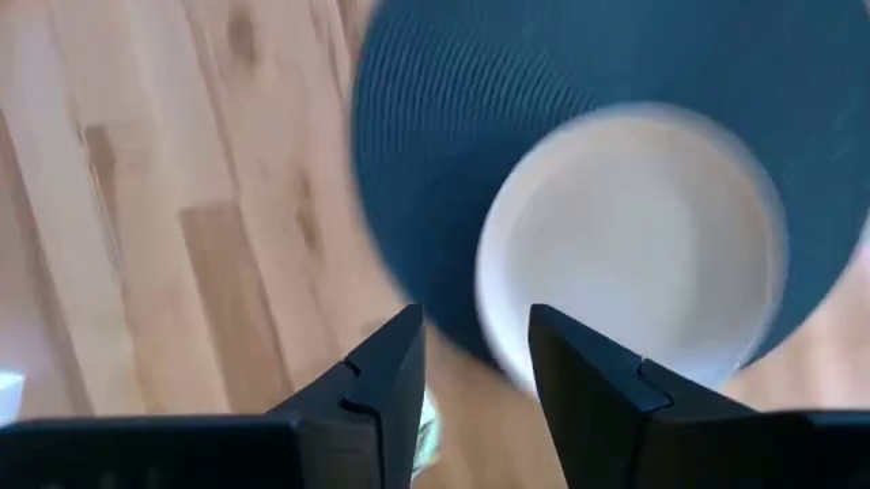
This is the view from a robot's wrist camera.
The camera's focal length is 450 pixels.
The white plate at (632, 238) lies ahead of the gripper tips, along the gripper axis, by nineteen centimetres.
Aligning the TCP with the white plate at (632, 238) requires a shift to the right.
